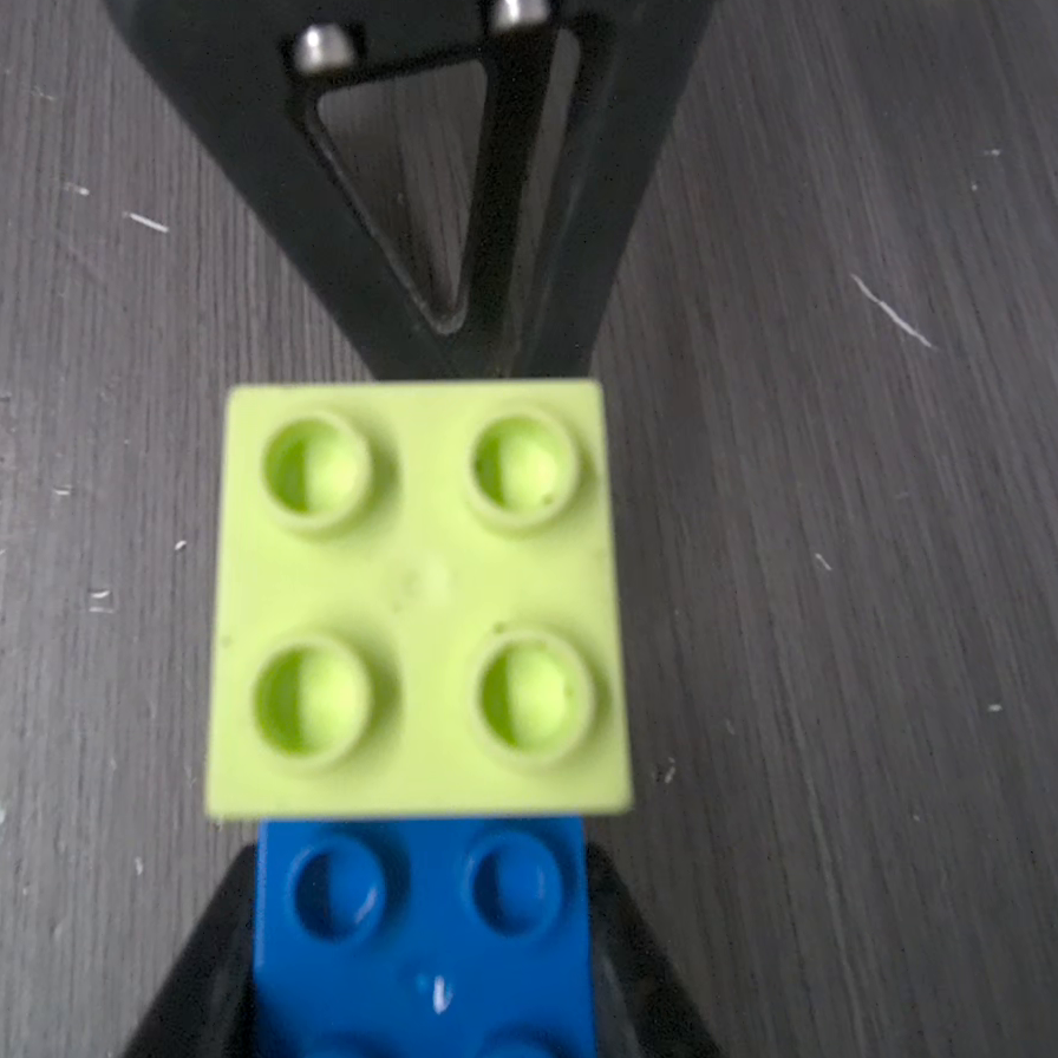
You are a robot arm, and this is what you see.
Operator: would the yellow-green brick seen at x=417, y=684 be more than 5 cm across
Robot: no
